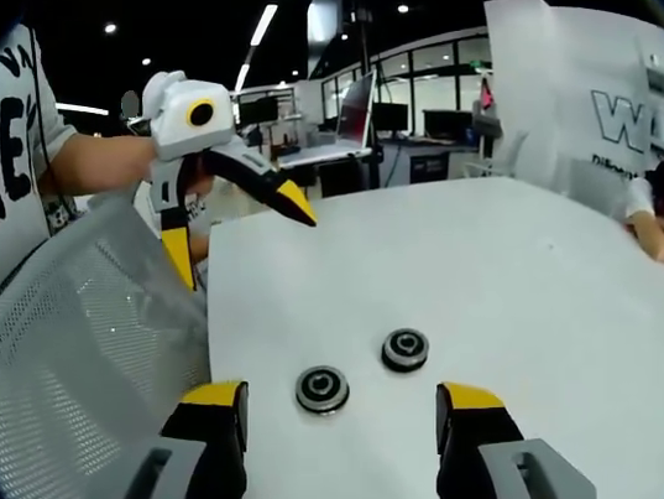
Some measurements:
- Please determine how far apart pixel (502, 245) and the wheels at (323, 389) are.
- ~0.405m
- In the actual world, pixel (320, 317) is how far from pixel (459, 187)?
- ~0.698m
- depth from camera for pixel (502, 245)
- ~0.405m
